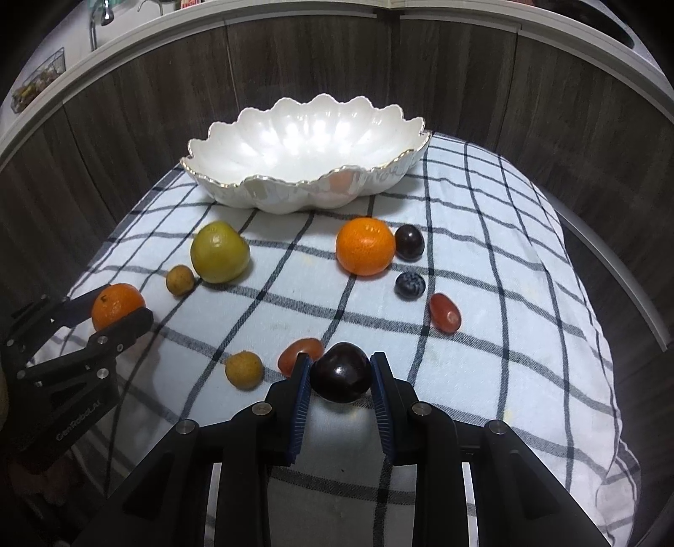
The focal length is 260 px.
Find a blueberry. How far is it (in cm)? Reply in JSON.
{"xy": [410, 285], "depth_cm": 17.4}
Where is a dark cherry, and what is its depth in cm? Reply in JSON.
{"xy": [340, 377], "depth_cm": 10.1}
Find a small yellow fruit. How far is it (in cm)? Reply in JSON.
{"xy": [244, 369], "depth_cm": 13.5}
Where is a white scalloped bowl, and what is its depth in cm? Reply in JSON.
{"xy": [324, 152], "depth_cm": 32.4}
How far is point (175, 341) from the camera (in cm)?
16.2
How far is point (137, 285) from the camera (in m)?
0.196
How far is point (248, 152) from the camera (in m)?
0.318
